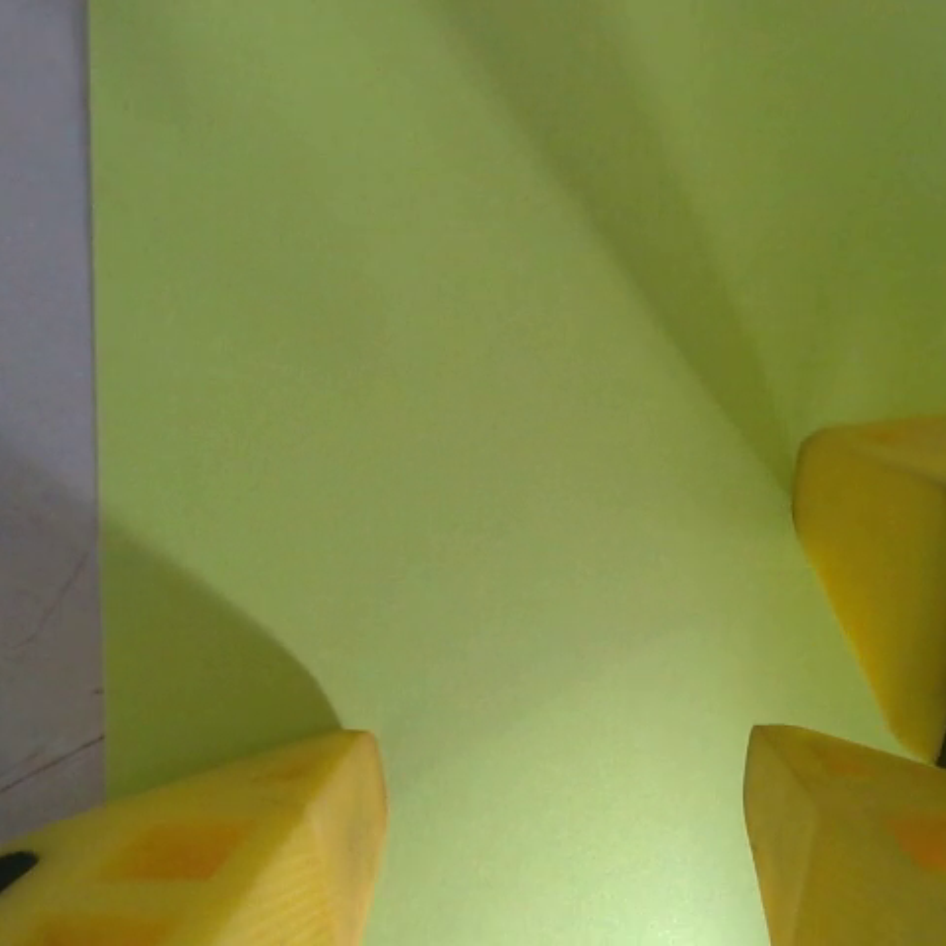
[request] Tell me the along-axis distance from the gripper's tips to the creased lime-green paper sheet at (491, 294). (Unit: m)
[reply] roughly 0.027 m
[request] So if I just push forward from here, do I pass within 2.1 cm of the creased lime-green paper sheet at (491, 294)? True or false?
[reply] false
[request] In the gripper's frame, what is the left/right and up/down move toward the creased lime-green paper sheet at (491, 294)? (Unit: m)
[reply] left: 0.008 m, up: 0.051 m
